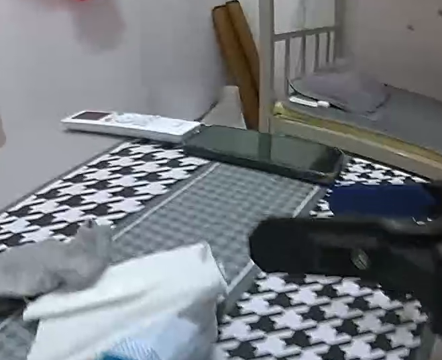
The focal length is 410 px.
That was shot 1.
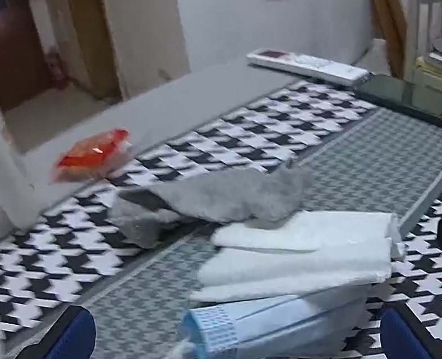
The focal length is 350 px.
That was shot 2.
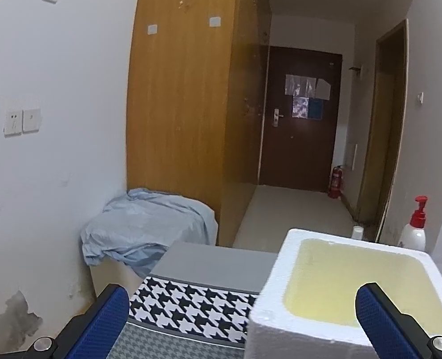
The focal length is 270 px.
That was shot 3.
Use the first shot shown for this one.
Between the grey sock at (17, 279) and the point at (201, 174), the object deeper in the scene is the point at (201, 174).
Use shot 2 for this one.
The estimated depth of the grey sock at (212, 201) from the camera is 0.25 metres.
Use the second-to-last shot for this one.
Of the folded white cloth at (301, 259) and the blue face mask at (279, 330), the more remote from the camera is the folded white cloth.
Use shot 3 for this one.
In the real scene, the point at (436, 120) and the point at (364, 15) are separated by 2.35 metres, point to point.
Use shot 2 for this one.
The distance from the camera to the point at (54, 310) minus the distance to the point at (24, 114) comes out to -2.71 metres.
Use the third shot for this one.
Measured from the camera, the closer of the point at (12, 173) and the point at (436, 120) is the point at (12, 173).
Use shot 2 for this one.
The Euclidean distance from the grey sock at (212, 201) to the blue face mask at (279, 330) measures 0.13 metres.
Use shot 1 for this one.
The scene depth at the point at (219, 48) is 2.34 metres.
